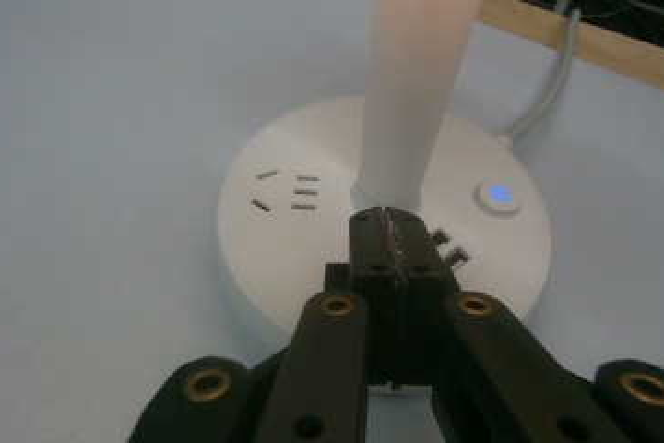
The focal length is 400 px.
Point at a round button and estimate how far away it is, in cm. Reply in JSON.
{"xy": [497, 198], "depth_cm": 14.0}
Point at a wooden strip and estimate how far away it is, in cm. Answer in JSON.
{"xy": [657, 67], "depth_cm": 29.7}
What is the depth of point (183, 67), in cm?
22.6
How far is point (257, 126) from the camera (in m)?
0.20
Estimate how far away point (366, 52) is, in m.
0.25
